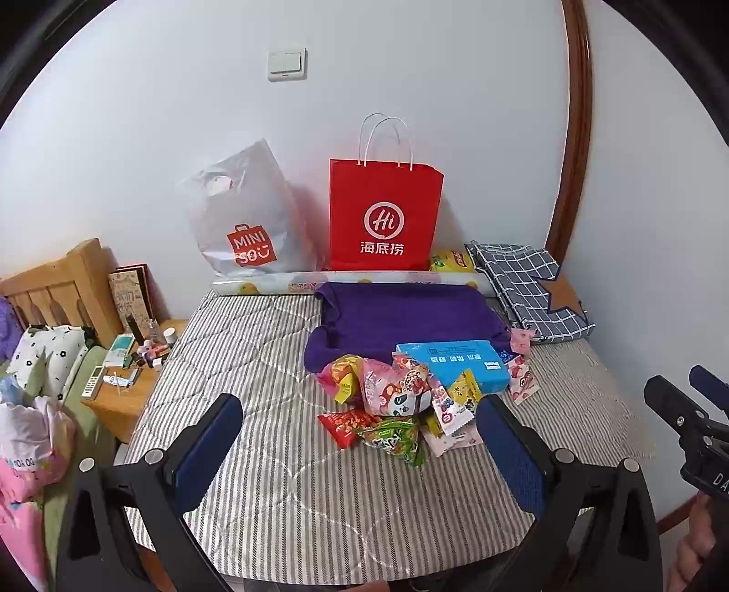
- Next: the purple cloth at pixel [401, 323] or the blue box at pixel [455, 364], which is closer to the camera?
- The blue box.
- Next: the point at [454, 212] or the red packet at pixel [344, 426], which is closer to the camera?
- The red packet at pixel [344, 426].
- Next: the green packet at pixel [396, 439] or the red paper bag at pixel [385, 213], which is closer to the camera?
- The green packet.
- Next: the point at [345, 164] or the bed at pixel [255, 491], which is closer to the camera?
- The bed at pixel [255, 491].
